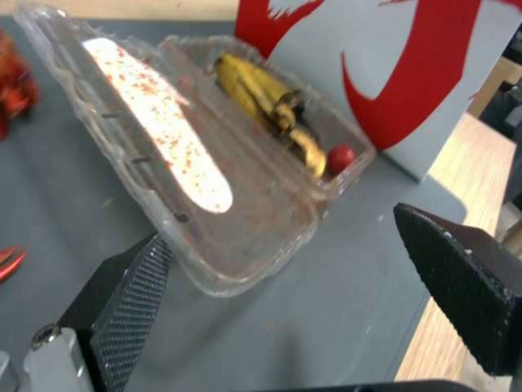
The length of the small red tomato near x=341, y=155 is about 2.5 centimeters.
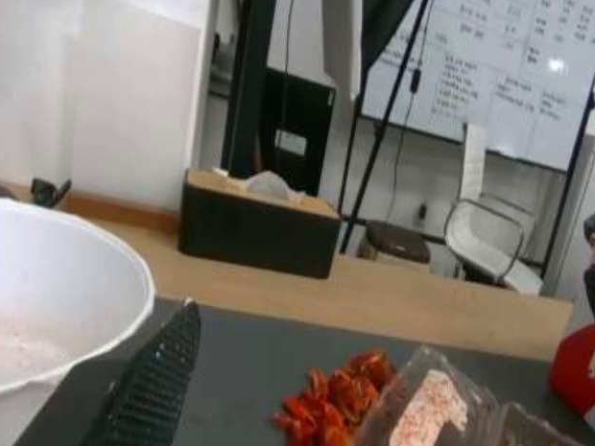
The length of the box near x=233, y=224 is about 22.5 centimeters.
